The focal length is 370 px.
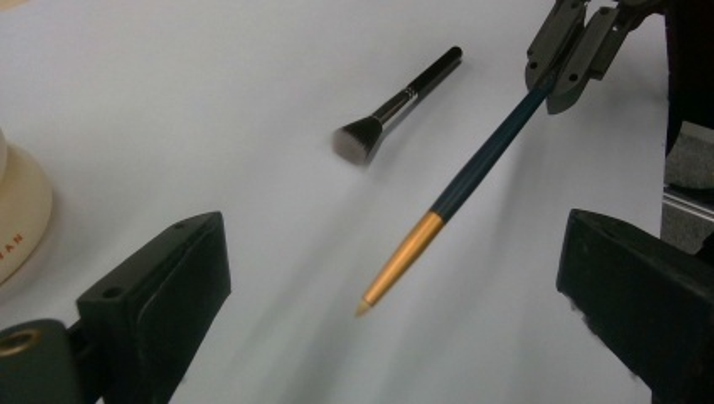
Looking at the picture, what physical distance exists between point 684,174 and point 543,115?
1359 mm

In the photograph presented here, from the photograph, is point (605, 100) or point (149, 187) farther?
point (605, 100)

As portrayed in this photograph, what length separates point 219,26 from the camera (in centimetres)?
30.4

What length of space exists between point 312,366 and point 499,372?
8.4cm

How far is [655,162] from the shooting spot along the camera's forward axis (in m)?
0.253

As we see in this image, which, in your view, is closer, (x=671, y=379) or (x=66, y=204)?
(x=671, y=379)

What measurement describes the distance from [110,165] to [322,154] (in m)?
0.124

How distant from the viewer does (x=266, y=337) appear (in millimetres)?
164

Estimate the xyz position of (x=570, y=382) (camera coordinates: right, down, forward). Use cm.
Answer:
(9.6, 8.2, 16.4)

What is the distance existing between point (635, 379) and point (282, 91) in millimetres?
262

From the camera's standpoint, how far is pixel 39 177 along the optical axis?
181 millimetres

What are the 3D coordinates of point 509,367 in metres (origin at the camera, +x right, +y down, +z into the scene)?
(0.069, 0.075, 0.165)

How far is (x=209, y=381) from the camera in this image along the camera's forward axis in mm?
152

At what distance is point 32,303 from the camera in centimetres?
16.4

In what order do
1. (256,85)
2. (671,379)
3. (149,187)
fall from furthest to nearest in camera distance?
(256,85) > (149,187) > (671,379)

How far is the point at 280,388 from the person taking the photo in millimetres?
153

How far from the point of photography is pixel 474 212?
0.705ft

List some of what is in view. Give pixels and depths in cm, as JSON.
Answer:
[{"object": "round pale wooden cup", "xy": [17, 211], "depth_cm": 16.1}, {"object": "small black-bristled makeup brush", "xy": [396, 105], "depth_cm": 24.7}]
